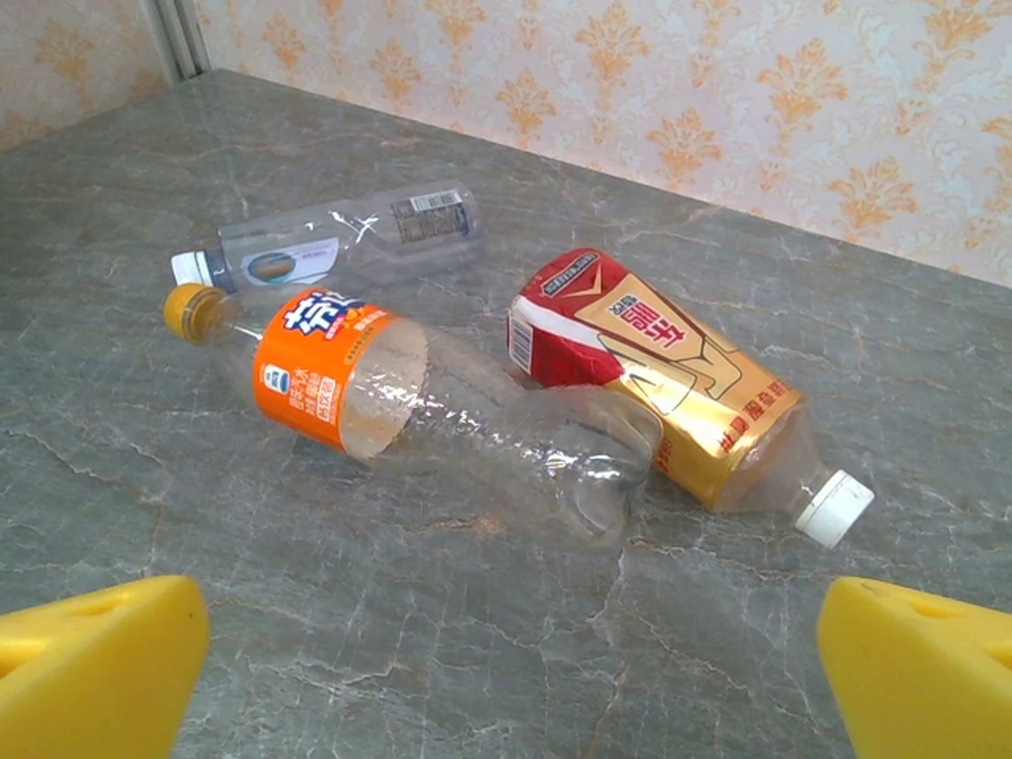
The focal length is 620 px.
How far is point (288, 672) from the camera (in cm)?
23.4
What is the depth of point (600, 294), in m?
0.30
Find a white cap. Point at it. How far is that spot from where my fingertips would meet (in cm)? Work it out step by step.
Where the fingertips would meet: at (514, 606), depth ≈ 9.3 cm
White cap: at (842, 502), depth ≈ 24.3 cm
Forward = object depth - fingertip depth = 24.3 - 9.3 = 15.0 cm
Right of the fingertips ≈ 13.0 cm
Down from the fingertips ≈ 1.5 cm
Distance = √(forward² + right² + down²) = √(15.0² + 13.0² + 1.5²) = 19.9 cm
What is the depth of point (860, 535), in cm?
28.5
